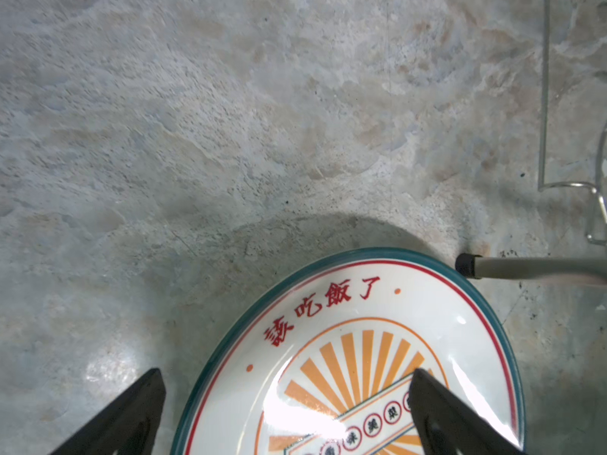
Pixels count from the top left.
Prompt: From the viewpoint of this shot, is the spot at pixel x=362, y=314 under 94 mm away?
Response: No.

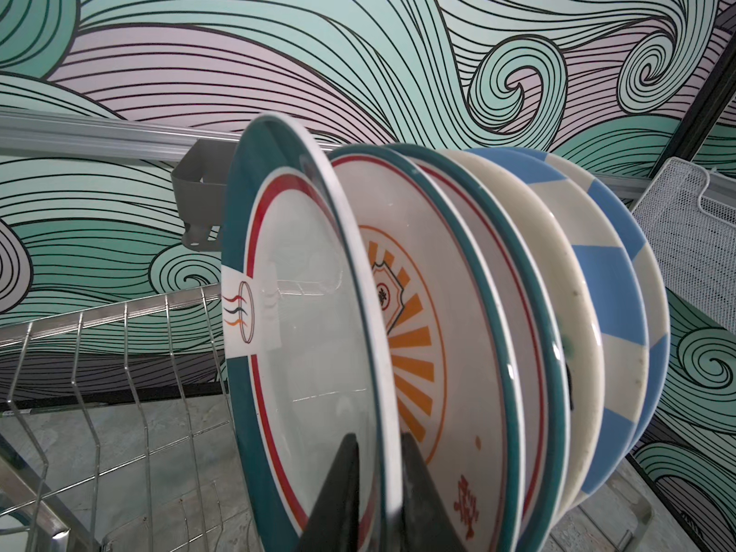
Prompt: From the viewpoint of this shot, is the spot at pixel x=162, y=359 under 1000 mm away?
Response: Yes.

